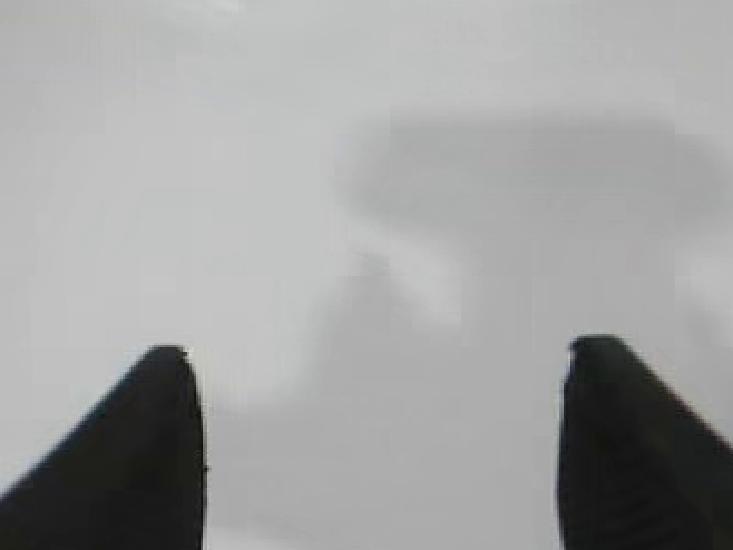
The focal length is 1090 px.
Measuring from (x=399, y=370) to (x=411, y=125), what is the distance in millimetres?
58

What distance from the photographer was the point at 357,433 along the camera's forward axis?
0.240 metres

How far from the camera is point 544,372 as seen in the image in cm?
23.8

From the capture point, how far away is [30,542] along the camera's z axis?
83mm

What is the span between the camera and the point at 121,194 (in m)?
0.261

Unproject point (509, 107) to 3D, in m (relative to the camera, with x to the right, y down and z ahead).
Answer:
(0.033, -0.039, 0.253)

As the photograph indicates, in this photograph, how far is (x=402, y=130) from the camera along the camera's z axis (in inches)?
10.06

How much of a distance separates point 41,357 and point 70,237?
0.029 metres

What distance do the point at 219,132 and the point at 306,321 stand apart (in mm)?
52

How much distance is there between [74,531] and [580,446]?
0.166 ft

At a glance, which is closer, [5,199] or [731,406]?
[731,406]

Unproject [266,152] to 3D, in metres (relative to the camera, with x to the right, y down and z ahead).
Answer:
(-0.024, -0.029, 0.259)

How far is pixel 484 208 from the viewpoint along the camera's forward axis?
0.248m

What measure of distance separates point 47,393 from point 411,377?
8.2 cm

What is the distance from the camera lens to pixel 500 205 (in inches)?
9.75

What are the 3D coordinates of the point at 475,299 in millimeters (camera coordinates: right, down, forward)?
(24, 5, 243)

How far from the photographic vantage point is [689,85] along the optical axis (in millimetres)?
248

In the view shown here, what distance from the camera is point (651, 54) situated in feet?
0.824
